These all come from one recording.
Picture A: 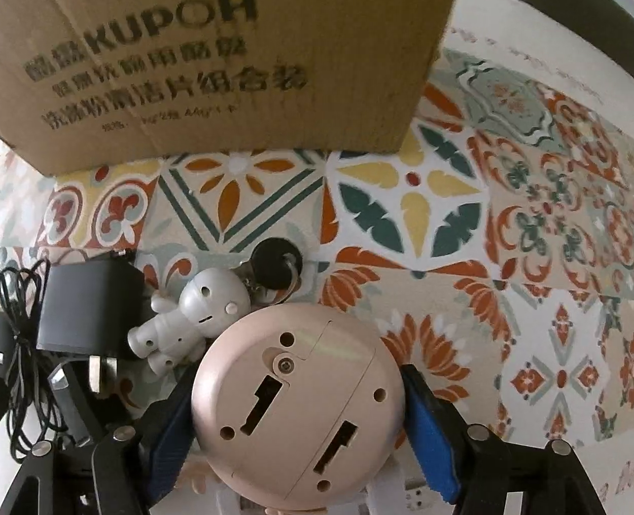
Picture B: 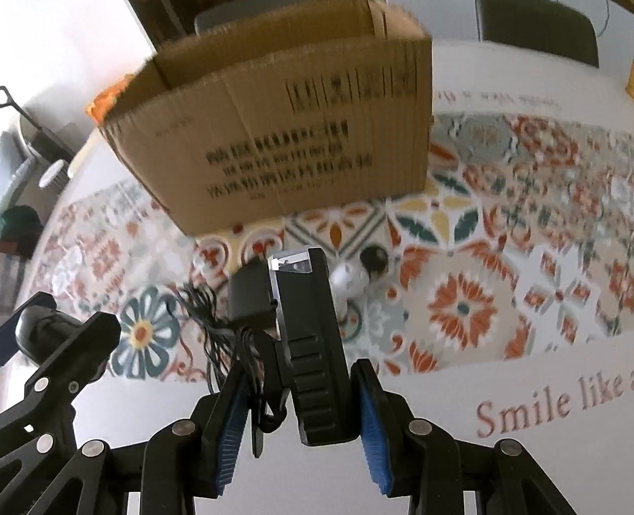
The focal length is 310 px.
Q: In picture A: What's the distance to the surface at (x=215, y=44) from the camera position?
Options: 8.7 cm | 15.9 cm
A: 8.7 cm
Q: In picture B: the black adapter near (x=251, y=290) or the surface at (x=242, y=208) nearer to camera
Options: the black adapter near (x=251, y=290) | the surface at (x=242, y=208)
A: the black adapter near (x=251, y=290)
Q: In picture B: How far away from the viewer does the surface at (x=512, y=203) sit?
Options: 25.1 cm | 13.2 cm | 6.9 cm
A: 25.1 cm
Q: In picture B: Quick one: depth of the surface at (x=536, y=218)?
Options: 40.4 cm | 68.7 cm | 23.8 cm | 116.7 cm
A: 23.8 cm
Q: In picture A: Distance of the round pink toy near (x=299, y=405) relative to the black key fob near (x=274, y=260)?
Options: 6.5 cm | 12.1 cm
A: 6.5 cm
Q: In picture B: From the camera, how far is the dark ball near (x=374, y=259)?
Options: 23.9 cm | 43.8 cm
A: 23.9 cm
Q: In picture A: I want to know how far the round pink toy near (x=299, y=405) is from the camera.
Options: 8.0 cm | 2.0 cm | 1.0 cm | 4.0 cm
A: 8.0 cm
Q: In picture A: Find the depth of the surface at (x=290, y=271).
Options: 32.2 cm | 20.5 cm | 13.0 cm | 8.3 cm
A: 13.0 cm
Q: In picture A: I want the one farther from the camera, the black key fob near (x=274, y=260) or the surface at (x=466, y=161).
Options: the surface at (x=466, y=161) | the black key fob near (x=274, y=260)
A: the surface at (x=466, y=161)
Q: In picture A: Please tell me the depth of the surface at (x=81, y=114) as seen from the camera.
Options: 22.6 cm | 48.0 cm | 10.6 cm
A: 10.6 cm
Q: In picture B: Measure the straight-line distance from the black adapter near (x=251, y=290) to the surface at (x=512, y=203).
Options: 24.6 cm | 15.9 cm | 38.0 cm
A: 24.6 cm
